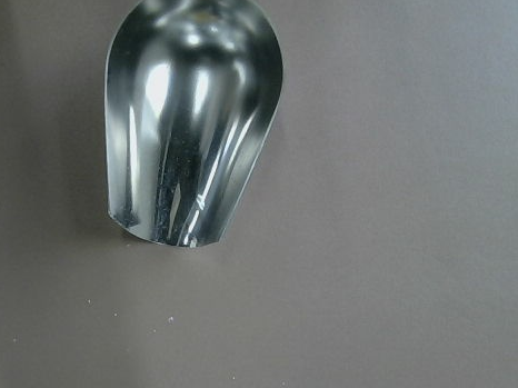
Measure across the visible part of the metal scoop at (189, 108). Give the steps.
Actual size: about 9.6 cm
Edges: (106, 108), (275, 108)
Size in the image = 275 - 106 = 169 px
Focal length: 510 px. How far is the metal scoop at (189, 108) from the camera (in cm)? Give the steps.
Distance = focal length * actual size / size in the image = 510 * 9.6 / 169 = 29.0 cm
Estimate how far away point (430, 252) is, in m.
0.319
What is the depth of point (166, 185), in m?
0.310
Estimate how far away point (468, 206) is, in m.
0.316
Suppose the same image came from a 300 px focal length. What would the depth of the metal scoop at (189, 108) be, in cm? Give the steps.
Distance = focal length * actual size / size in the image = 300 * 9.6 / 169 = 17.0 cm
